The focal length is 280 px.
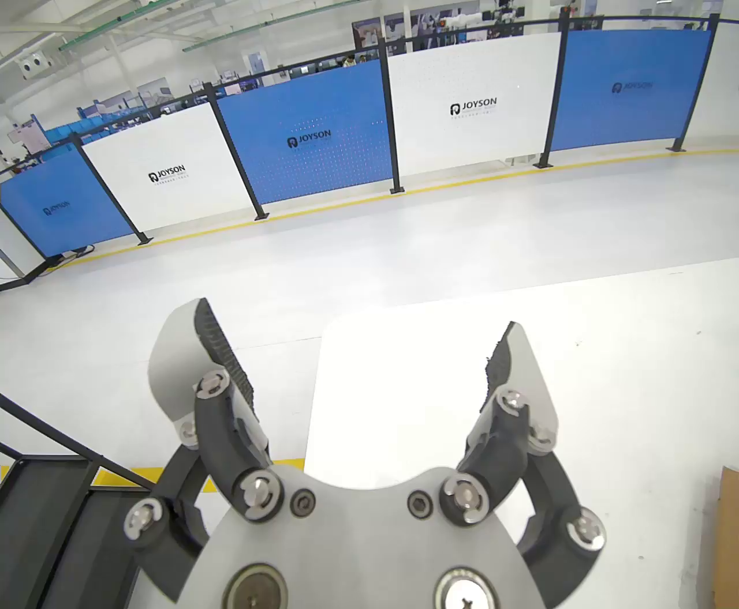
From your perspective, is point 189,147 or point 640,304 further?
point 189,147

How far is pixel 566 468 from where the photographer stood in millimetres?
276

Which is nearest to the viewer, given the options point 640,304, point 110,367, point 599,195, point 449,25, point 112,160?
point 640,304

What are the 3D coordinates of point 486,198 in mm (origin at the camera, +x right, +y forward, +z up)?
(1053, 2260, 944)

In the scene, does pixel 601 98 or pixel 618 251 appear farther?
pixel 601 98

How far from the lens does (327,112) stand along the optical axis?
2.23 meters

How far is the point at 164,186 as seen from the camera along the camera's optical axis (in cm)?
250.3

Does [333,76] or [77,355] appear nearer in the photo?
[77,355]

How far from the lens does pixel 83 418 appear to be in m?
1.32

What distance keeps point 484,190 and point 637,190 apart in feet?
3.71

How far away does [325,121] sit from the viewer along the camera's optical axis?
7.468 ft

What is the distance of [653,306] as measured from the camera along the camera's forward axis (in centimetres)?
40.2

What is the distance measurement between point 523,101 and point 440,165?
0.82 m

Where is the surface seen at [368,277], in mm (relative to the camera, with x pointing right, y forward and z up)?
(56, 1764, 217)

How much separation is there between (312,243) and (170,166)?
5.058 feet

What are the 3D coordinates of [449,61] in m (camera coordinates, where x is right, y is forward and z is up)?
(0.699, 2.039, 1.947)

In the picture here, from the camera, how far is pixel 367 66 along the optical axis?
203.9 cm

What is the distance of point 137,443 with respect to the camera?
1.18 metres

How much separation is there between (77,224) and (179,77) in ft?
7.99

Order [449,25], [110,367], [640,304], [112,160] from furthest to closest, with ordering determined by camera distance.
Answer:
[449,25]
[112,160]
[110,367]
[640,304]

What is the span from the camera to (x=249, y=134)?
90.12 inches

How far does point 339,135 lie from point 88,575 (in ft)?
9.62

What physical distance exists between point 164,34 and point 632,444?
17.637ft
